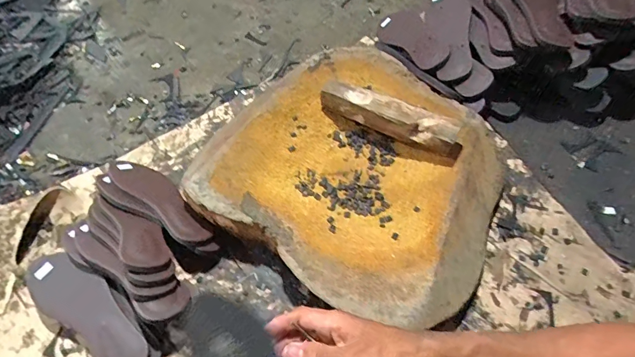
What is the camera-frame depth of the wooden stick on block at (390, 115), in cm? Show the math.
Opposite edges: (321, 93), (461, 144)
Physical size across the line of sight ≈ 25.6 cm
Size in pixels = √((461 − 321)² + (144 − 93)²) = 149 px
Focal length ≈ 390 px
Distance from the camera = focal length × physical size ÷ size in pixels = 390 × 25.6 ÷ 149 = 67.0 cm
